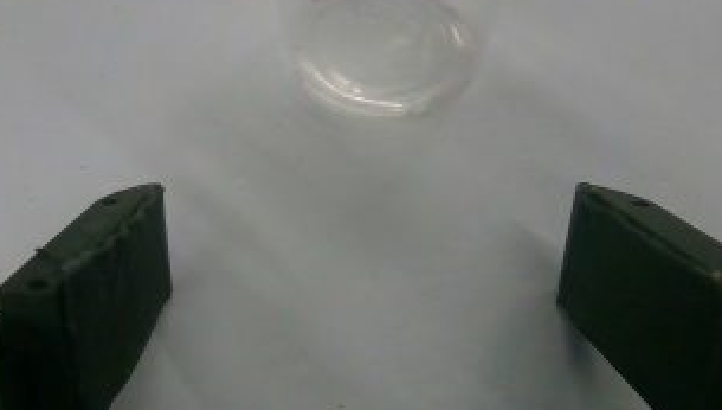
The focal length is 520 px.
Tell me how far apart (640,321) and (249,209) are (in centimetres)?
7.4

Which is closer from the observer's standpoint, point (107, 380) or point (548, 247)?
point (107, 380)

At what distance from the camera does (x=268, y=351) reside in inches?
3.89

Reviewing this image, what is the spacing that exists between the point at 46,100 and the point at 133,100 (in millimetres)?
22

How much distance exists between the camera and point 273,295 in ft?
0.339

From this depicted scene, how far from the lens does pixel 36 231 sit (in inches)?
4.14

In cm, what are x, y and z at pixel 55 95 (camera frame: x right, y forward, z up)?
(-7.6, 12.0, 2.7)

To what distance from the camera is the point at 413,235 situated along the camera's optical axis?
11.1cm

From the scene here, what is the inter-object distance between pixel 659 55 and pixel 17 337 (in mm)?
151

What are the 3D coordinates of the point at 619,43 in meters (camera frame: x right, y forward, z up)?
(0.067, 0.138, 0.042)

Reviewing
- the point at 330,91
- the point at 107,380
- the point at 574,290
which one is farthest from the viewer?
the point at 330,91

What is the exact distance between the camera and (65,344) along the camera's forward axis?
0.058m

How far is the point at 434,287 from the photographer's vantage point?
0.350 ft

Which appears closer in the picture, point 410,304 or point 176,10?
point 410,304

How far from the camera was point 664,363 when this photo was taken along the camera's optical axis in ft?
0.233

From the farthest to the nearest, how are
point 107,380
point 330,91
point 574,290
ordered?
point 330,91, point 574,290, point 107,380

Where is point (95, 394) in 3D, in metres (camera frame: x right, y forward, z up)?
(-0.033, 0.063, -0.024)

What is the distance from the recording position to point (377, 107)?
0.404 feet

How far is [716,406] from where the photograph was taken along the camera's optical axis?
2.59 inches

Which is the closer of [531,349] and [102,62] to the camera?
[531,349]

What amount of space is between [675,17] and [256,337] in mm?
137

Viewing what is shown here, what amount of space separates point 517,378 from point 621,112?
0.070 metres

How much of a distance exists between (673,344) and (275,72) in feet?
0.321
